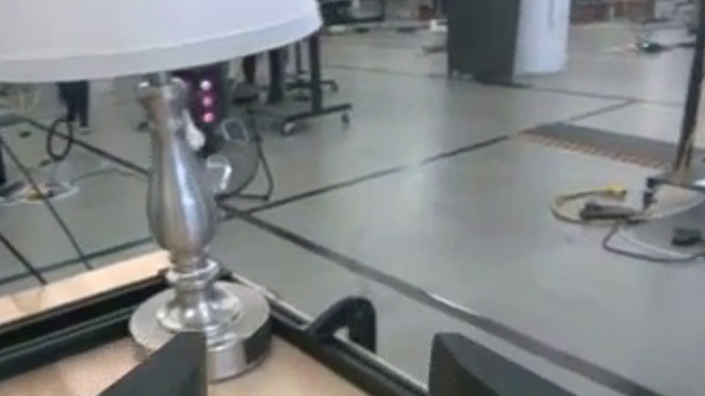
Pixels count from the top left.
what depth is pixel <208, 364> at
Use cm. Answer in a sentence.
The depth of pixel <208, 364> is 56 centimetres.
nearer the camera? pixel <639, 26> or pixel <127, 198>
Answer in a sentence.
Between pixel <127, 198> and pixel <639, 26>, the nearer to the camera turns out to be pixel <127, 198>.
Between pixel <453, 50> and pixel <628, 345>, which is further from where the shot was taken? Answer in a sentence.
Comparing pixel <628, 345> with pixel <453, 50>, the object at greater depth is pixel <453, 50>.
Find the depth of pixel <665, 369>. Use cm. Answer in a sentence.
Pixel <665, 369> sits 214 centimetres from the camera.
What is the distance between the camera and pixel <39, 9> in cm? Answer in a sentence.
Looking through the camera, pixel <39, 9> is about 40 centimetres away.
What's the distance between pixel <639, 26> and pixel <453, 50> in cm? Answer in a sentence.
Pixel <639, 26> and pixel <453, 50> sit about 137 centimetres from each other.
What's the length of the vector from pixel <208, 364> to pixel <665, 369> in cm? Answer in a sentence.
Measured point to point, pixel <208, 364> and pixel <665, 369> are 192 centimetres apart.
